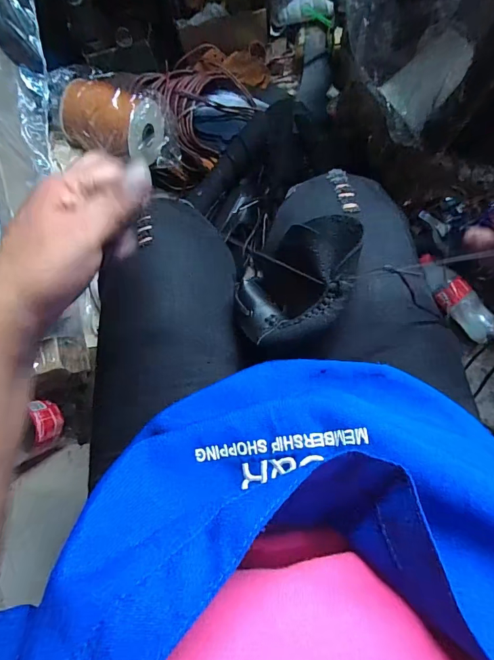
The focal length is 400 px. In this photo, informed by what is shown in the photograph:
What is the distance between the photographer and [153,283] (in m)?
0.345

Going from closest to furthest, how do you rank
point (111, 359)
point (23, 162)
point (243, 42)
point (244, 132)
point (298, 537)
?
point (298, 537), point (111, 359), point (23, 162), point (244, 132), point (243, 42)

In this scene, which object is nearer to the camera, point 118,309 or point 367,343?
point 367,343

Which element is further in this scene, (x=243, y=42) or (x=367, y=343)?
(x=243, y=42)

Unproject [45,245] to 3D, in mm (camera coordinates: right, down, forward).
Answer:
(-103, -43, 204)

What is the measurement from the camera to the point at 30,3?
496mm

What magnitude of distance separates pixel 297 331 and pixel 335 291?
0.041 metres

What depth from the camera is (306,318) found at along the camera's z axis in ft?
0.991

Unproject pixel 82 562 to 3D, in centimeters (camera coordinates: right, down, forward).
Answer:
(-5.8, 8.2, 14.2)

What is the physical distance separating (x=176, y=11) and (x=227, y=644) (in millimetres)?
953

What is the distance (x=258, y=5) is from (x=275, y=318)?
2.333 ft

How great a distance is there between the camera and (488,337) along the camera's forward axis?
69.6 cm

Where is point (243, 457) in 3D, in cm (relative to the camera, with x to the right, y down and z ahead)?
(-0.1, 6.2, 19.5)

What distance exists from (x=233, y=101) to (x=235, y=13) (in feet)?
0.501

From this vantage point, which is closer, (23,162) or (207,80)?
(23,162)

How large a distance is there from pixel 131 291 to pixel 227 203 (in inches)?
16.63

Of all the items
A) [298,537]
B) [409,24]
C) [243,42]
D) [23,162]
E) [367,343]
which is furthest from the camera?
[243,42]

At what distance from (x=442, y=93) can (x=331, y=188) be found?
0.201 meters

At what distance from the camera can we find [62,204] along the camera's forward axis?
0.718ft

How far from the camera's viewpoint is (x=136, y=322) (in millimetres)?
351

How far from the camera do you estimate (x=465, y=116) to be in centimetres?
42.6

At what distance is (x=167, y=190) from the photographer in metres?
0.808

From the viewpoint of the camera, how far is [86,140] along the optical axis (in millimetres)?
670
